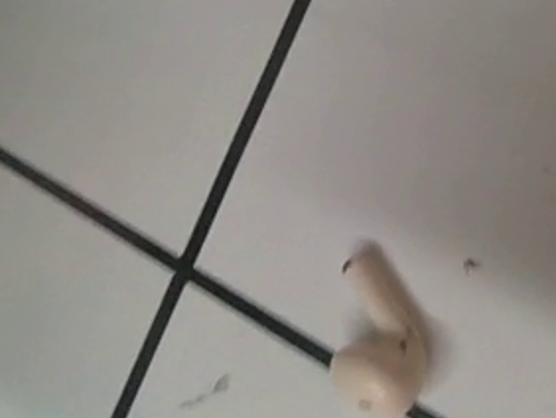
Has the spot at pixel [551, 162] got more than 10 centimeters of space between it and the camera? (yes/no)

yes

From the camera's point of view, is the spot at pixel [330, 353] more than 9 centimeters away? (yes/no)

yes

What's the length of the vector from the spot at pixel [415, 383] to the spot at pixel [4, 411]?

10.9 centimeters

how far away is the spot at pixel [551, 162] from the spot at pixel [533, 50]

2.2 centimeters

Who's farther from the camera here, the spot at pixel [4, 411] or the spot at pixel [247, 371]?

the spot at pixel [4, 411]

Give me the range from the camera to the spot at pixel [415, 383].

14.5 centimeters

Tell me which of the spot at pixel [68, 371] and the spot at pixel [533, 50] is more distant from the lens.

the spot at pixel [68, 371]

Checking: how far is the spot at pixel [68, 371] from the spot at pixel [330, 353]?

6.9 centimeters

